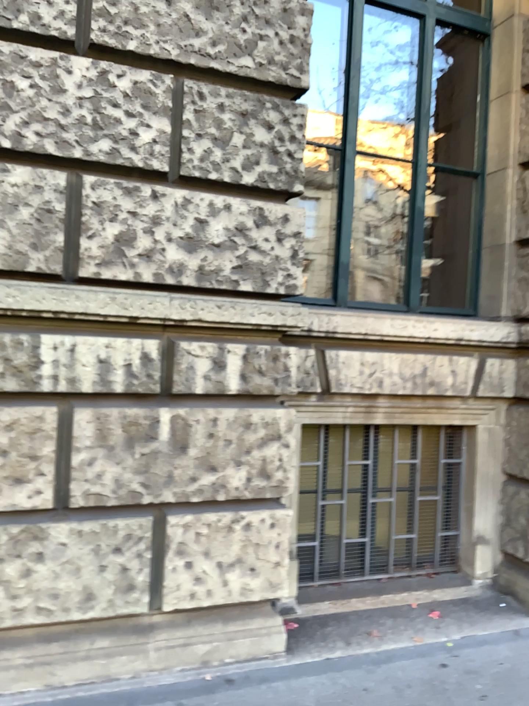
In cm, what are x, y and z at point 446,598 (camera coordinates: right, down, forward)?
(112, 155, 361)

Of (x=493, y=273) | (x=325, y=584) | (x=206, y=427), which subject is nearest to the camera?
(x=206, y=427)

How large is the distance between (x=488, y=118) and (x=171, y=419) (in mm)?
2967

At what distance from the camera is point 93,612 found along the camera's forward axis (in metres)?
2.69

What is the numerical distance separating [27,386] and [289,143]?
1698mm

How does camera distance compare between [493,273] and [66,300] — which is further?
[493,273]

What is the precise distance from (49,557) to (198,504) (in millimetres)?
686

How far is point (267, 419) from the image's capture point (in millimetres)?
2912

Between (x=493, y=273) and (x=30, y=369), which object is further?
(x=493, y=273)

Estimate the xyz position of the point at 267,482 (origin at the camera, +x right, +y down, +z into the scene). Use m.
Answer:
(0.02, 0.68, 2.92)

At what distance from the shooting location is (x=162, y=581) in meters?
2.77

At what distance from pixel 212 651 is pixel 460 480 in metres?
2.01

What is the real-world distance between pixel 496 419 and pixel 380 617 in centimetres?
144

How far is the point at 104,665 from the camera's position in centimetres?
265

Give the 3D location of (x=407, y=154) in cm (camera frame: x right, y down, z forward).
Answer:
(98, -129, 398)

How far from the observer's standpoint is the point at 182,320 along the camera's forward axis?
274cm

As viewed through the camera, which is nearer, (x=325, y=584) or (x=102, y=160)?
(x=102, y=160)

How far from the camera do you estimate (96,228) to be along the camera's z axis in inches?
103

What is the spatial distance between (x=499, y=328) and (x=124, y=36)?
2.70 meters

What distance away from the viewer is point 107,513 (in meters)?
2.67

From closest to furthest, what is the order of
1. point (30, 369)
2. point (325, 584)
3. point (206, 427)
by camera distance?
1. point (30, 369)
2. point (206, 427)
3. point (325, 584)

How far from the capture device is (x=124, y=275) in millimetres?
2668

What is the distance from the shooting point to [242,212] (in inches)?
113
